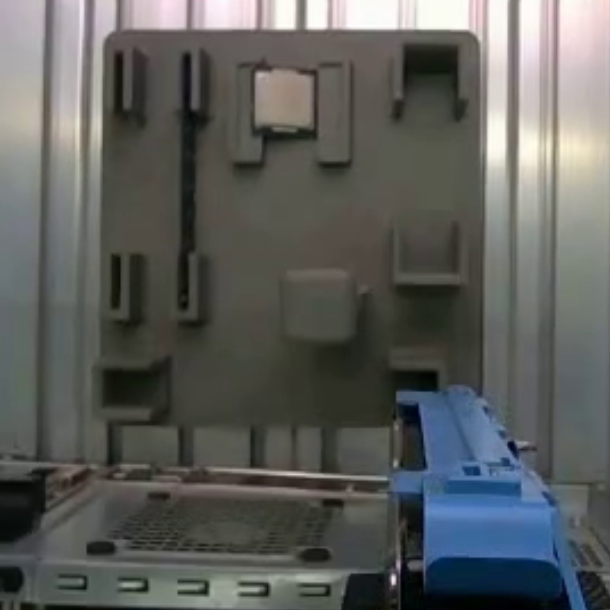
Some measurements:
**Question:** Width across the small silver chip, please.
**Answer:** Around 3.3 centimetres across.

